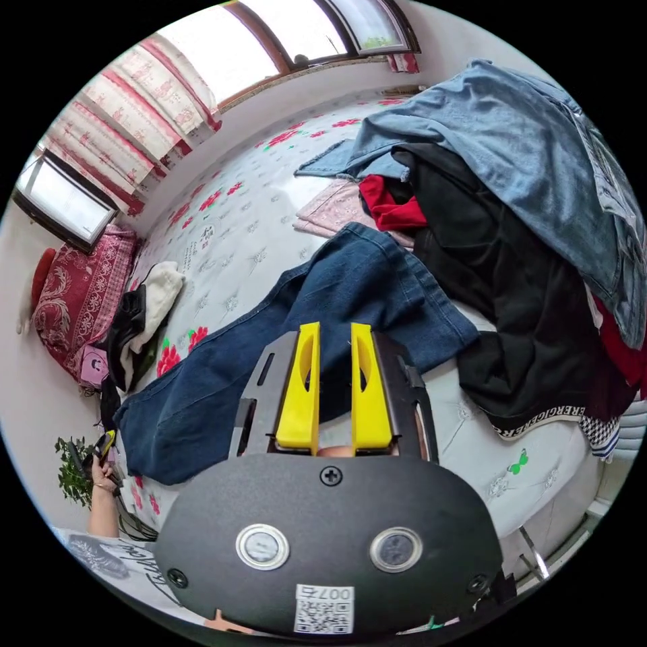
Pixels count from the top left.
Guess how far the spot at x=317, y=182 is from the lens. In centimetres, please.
40.4 cm
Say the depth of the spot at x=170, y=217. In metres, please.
0.849 m
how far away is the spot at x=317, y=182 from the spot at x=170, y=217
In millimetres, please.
1126 mm
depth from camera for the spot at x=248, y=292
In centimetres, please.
35.4 cm
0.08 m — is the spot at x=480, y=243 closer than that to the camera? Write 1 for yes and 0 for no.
0
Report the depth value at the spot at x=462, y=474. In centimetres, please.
15.4 cm
